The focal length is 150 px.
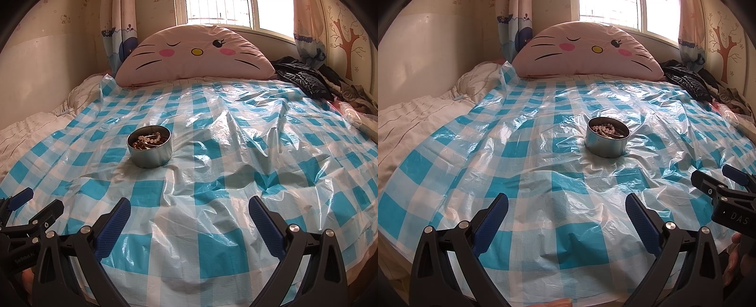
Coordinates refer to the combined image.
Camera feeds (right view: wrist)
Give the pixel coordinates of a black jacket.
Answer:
(685, 79)

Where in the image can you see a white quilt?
(413, 118)

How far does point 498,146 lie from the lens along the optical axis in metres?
0.31

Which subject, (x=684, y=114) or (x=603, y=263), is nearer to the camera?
(x=603, y=263)

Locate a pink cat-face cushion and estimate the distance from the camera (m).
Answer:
(586, 54), 0.776 m

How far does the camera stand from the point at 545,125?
37.1 cm

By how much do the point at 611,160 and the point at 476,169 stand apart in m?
0.27

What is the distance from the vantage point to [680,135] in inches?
11.98

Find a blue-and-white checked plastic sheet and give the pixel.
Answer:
[529,179]

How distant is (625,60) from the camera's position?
30.12 inches

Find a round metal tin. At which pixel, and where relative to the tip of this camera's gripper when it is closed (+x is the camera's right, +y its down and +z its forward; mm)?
(606, 144), offset (81, -54, 151)

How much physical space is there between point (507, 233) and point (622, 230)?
0.14 meters

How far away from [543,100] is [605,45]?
2.076 ft

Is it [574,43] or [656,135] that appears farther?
[574,43]

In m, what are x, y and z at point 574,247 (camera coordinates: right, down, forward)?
(0.010, 0.102, 0.135)

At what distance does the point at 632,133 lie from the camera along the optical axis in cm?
35.5

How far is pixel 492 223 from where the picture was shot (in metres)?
0.08

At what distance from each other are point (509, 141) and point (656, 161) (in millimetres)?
342

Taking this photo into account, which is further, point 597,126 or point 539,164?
point 597,126

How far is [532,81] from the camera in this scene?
0.81 m

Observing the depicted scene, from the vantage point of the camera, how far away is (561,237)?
14.8 cm

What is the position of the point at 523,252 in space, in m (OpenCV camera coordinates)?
(-0.048, 0.114, 0.134)
